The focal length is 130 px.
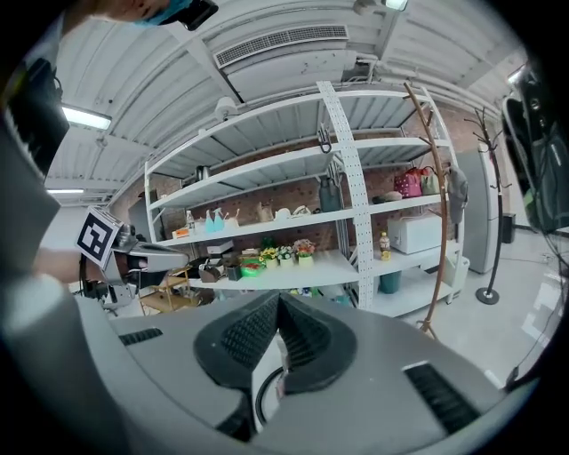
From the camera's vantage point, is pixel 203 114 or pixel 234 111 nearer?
pixel 234 111

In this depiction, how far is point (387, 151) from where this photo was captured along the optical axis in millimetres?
856

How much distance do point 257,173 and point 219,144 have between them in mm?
544

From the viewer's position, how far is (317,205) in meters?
1.424

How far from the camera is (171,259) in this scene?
19.0 cm

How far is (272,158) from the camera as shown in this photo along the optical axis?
805 millimetres

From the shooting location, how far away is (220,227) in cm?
107.0

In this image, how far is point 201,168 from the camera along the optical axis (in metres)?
1.074

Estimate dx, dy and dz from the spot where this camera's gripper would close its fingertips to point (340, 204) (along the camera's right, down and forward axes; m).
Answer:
(0.384, -0.202, 0.720)

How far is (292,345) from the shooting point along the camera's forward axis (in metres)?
0.082

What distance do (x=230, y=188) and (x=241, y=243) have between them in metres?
0.706

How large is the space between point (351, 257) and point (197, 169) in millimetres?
1509

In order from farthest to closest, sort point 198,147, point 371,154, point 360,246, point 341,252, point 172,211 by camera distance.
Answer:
point 172,211, point 341,252, point 198,147, point 371,154, point 360,246

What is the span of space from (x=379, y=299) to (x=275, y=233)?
1.253 metres

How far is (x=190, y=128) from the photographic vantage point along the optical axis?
4.836 ft

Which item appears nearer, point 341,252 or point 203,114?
point 341,252

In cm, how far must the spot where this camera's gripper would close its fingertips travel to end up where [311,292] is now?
124.7

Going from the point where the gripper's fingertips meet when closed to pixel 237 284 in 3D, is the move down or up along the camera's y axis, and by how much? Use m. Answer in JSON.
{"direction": "down", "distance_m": 0.394}

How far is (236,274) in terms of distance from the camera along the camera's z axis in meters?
1.017

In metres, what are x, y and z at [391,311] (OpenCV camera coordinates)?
(0.883, 0.673, 0.802)

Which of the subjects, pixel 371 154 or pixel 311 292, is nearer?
pixel 371 154

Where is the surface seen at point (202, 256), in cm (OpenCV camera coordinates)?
(-118.3, 42.5, 182.3)

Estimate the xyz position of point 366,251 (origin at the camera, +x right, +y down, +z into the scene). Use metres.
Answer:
(0.541, 0.154, 0.771)

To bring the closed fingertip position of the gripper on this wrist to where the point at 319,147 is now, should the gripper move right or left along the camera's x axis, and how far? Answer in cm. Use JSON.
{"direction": "right", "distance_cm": 23.9}

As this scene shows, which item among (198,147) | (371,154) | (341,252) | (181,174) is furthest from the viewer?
(181,174)

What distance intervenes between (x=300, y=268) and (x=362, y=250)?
506mm

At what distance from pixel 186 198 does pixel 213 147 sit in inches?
22.96
